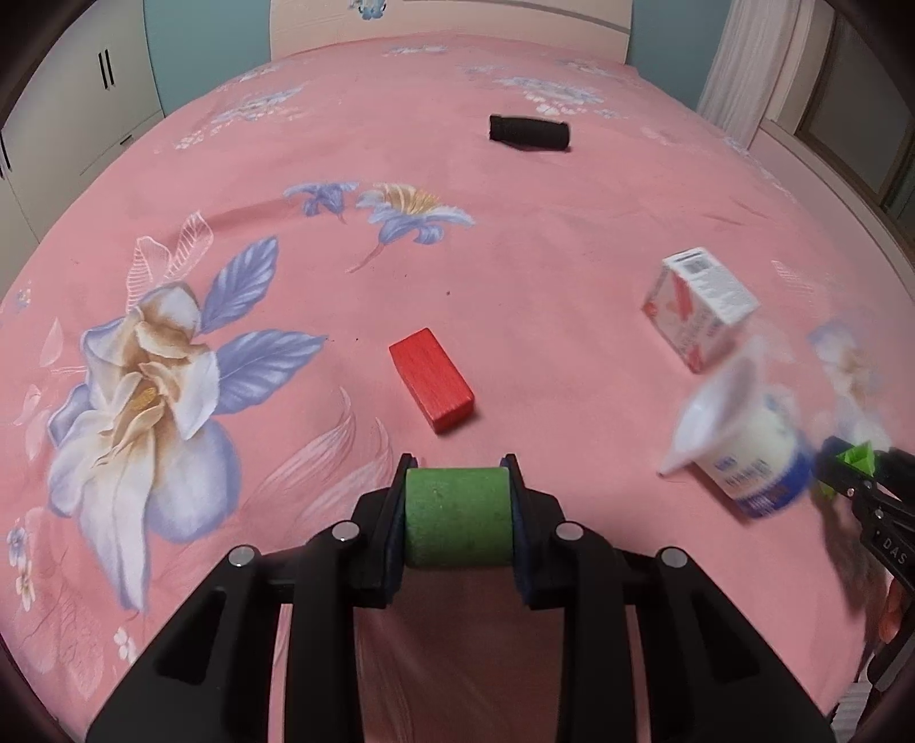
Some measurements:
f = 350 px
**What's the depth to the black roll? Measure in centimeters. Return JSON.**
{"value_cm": 28.8}

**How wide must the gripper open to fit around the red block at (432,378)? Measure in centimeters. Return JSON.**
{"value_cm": 2.2}

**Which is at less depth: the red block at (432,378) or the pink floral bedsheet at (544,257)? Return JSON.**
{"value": "red block"}

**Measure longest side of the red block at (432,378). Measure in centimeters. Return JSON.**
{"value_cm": 4.4}

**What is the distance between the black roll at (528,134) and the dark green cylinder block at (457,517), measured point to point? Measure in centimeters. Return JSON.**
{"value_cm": 35.6}

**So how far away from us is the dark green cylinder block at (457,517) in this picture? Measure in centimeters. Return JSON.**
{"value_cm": 8.9}

